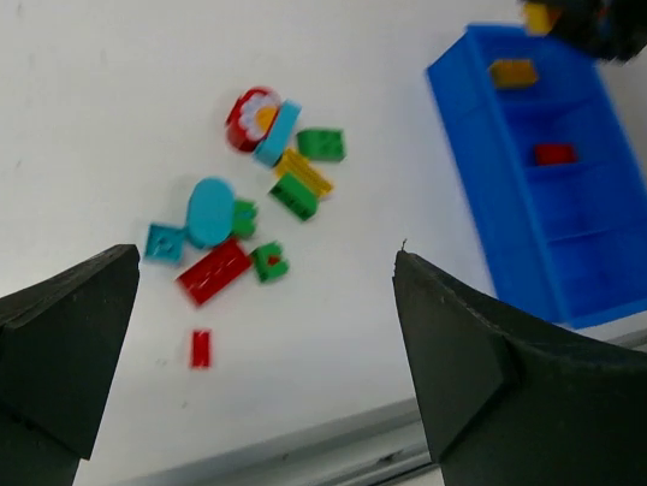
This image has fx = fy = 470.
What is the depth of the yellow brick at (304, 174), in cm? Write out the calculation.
True span ~ 5.8 cm
Edges: (280, 160), (331, 190)
Apparent span = sqrt((331 - 280)**2 + (190 - 160)**2) = 59 px
Depth = focal length * true span / apparent span = 470 * 5.8 / 59 = 46.2 cm
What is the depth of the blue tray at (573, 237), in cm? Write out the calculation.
True span ~ 34.5 cm
Edges: (505, 26), (599, 323)
Apparent span = sqrt((599 - 505)**2 + (323 - 26)**2) = 312 px
Depth = focal length * true span / apparent span = 470 * 34.5 / 312 = 52.0 cm
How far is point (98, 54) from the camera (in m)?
0.46
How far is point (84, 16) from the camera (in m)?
0.47
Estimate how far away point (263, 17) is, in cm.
54.4
